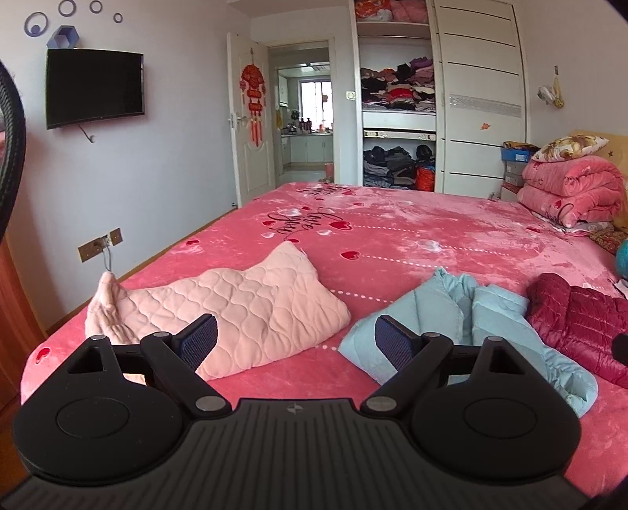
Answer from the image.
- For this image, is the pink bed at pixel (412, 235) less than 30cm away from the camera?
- no
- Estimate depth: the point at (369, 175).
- I'd estimate 252.0cm.
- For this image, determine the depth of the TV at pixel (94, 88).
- It's 101.6cm away.
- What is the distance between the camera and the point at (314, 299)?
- The camera is 44.1cm from the point at (314, 299).
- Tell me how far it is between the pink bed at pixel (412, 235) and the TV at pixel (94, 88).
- I get 155.2cm.
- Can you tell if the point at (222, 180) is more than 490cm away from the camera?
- no
